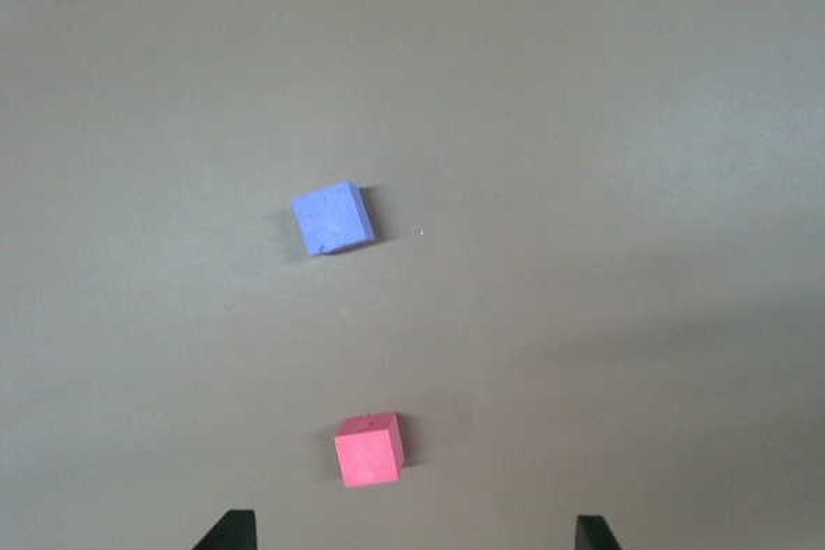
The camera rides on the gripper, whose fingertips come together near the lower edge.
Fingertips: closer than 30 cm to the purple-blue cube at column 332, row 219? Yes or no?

no

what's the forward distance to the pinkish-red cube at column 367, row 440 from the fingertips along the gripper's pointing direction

The pinkish-red cube at column 367, row 440 is 40.7 cm ahead.

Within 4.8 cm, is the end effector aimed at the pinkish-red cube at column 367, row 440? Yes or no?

no

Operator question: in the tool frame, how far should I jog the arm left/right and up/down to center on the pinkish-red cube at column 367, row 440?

It's 7.9 cm to the left and 8.0 cm down.

